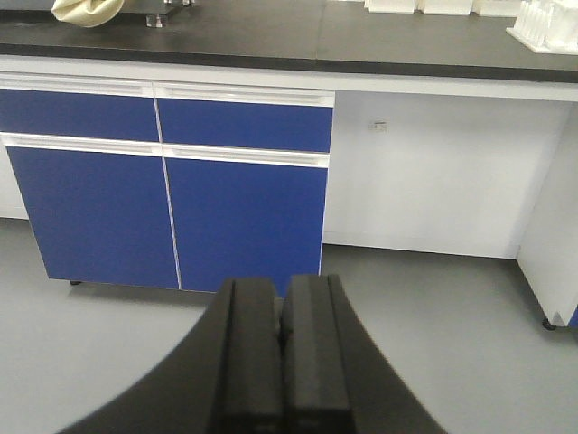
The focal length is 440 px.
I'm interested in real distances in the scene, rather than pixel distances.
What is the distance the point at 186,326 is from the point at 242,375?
1238 mm

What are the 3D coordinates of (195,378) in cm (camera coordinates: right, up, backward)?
(-1.4, -3.0, -7.4)

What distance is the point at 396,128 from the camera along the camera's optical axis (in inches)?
51.17

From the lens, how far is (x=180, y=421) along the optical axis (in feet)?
0.21

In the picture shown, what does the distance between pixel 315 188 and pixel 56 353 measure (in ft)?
2.59

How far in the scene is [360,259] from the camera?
1.45m

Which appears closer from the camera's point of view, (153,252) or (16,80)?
(16,80)

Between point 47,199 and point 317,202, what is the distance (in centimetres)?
68.8

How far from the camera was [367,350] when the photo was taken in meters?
0.08

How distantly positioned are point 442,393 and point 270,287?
110.5 centimetres

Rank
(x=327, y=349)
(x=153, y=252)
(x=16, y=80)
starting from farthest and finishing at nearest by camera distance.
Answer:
1. (x=153, y=252)
2. (x=16, y=80)
3. (x=327, y=349)

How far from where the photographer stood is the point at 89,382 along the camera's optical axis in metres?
1.09

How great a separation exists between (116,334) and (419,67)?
1004mm

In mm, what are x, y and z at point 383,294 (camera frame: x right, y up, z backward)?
(304, -283, -1319)

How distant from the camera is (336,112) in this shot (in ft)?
4.25

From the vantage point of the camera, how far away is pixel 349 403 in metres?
0.07

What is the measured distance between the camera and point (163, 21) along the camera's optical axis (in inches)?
42.29

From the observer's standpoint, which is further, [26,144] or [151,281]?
[151,281]

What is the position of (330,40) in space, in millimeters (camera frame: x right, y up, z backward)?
(113, 355, -1012)

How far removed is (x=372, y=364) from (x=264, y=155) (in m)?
0.94

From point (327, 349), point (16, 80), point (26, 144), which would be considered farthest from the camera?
point (26, 144)

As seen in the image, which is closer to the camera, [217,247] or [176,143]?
[176,143]

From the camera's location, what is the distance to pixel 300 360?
82 mm
